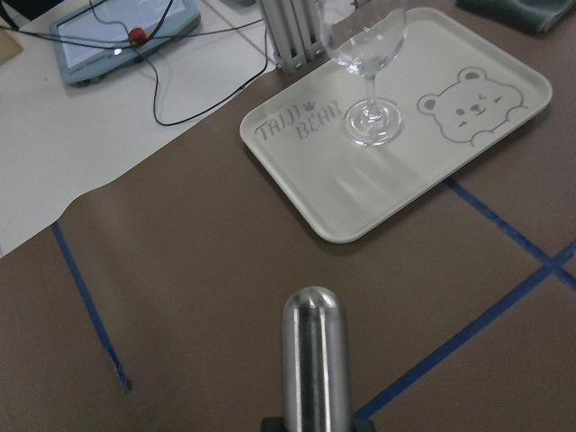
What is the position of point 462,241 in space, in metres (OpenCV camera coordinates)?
(0.169, 0.023, 0.408)

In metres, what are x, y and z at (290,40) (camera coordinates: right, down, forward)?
(0.002, -0.221, 0.520)

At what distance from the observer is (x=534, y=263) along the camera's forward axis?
0.39 meters

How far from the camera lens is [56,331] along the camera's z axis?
46.5 cm

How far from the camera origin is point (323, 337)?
0.13 meters

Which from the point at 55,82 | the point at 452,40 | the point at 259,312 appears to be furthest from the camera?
the point at 55,82

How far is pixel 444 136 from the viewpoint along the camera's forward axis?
462 millimetres

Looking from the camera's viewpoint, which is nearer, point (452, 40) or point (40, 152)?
point (452, 40)

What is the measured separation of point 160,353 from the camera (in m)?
0.43

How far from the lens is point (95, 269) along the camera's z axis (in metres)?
0.49

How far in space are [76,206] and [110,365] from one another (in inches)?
8.61

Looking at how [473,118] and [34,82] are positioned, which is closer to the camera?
[473,118]

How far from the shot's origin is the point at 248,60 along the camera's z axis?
0.73 metres

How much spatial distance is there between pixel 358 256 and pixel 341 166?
0.11m

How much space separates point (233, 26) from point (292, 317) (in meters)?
0.76

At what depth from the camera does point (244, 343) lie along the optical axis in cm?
41.2

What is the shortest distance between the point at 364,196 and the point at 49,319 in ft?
1.25

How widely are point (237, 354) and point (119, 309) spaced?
14.9 cm

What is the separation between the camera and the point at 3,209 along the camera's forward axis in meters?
0.67

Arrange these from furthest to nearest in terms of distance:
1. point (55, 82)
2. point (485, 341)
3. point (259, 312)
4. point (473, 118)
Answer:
point (55, 82), point (473, 118), point (259, 312), point (485, 341)

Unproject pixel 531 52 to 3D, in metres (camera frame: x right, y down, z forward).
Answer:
(0.285, -0.195, 0.489)

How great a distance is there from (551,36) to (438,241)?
0.984 ft

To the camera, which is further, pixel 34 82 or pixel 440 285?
pixel 34 82
